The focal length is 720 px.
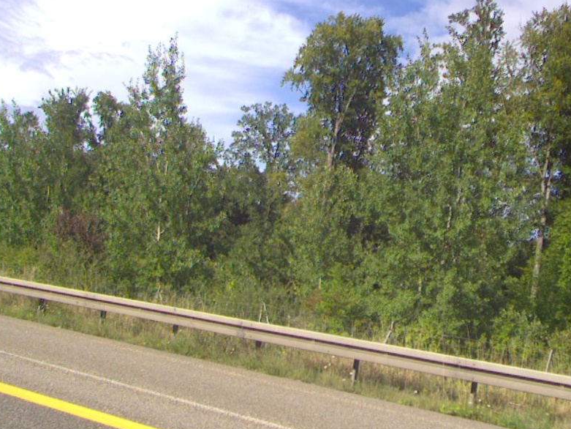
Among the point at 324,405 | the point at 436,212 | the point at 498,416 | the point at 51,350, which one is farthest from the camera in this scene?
the point at 436,212

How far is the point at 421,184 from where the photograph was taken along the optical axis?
22104 millimetres

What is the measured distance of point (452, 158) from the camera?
2264cm

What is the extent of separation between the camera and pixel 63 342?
1197 cm

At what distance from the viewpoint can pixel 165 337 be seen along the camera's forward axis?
43.9 ft

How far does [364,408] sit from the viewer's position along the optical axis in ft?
29.7

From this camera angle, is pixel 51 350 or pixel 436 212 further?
pixel 436 212

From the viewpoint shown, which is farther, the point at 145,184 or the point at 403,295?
the point at 145,184

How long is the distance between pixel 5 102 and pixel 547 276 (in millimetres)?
27917

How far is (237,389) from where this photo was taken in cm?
940

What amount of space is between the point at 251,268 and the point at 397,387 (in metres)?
25.6

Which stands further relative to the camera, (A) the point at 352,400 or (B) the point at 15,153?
(B) the point at 15,153

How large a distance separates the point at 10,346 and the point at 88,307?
3.91 metres

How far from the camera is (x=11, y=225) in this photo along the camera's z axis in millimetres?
35932

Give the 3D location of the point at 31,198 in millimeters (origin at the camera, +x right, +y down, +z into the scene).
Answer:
(-12762, -716, 37220)

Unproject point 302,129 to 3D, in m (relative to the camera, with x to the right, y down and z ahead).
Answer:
(1.60, -7.48, 67.56)

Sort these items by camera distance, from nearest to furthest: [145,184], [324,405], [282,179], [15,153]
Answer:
[324,405] → [145,184] → [15,153] → [282,179]

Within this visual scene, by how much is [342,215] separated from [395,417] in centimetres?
1758

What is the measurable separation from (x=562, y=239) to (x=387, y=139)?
12.5 metres

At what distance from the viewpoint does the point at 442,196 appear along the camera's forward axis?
20.7 m

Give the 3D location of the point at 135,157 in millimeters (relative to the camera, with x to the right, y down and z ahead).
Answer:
(-6563, -2348, 32489)

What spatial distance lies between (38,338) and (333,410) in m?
5.85

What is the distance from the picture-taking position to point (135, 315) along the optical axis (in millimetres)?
13927
